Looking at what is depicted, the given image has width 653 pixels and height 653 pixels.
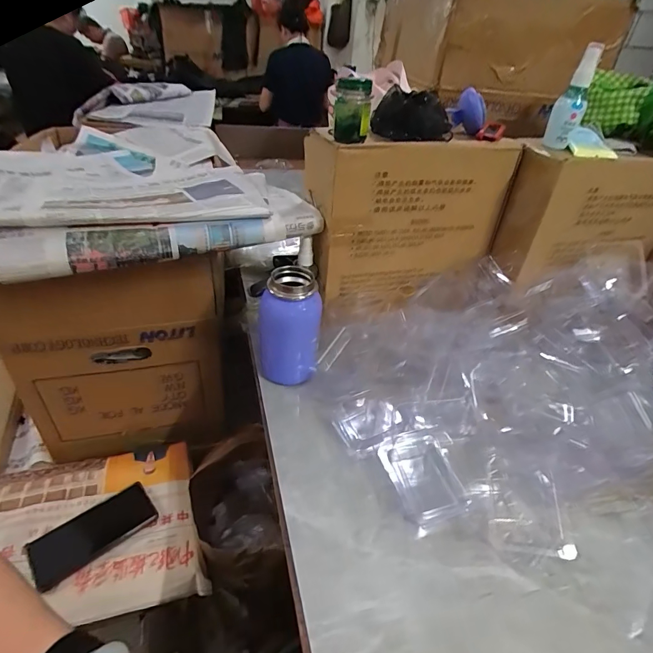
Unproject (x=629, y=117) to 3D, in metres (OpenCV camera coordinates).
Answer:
(0.452, -0.311, 0.598)

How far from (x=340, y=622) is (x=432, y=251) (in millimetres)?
495

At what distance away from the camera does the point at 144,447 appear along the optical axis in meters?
0.786

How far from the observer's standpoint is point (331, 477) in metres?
0.423

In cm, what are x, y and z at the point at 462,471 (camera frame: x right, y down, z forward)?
(14.7, 15.7, 43.3)

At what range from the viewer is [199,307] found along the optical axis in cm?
63.1

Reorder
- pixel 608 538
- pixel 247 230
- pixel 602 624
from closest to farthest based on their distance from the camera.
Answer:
1. pixel 602 624
2. pixel 608 538
3. pixel 247 230

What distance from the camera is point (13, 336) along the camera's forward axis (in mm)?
577

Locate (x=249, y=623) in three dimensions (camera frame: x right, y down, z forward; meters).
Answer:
(-0.162, 0.623, 0.838)

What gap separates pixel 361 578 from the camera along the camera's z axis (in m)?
0.348

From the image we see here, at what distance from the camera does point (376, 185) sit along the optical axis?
53.2 cm

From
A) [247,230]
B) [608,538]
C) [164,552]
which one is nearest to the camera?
[608,538]

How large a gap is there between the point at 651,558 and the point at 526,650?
172mm

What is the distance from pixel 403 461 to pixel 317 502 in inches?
4.09

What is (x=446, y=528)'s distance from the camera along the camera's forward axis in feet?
1.282

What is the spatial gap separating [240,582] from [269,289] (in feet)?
1.586

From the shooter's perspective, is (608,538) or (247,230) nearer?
(608,538)

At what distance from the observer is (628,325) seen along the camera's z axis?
1.931 ft

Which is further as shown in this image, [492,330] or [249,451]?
[249,451]

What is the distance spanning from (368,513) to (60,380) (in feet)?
1.765

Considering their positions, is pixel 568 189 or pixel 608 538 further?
pixel 568 189

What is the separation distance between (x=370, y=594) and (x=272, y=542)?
0.399 meters

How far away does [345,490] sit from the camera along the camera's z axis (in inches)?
16.22
